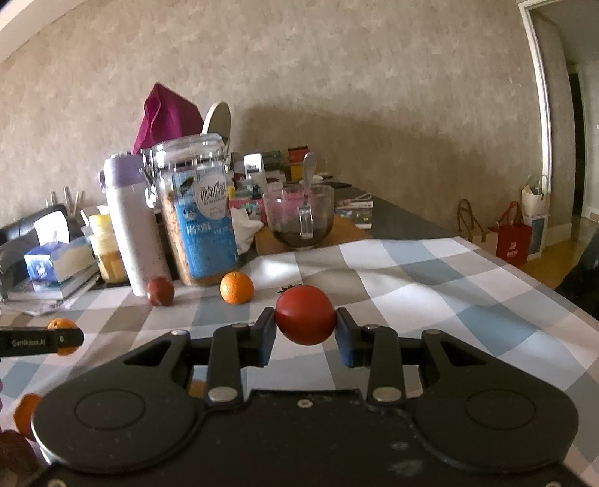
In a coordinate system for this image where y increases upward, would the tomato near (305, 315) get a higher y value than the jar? no
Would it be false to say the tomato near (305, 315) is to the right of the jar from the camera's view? no
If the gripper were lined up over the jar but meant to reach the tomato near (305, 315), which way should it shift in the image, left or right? right
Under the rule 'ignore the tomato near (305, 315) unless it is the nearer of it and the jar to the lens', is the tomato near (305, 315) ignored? no
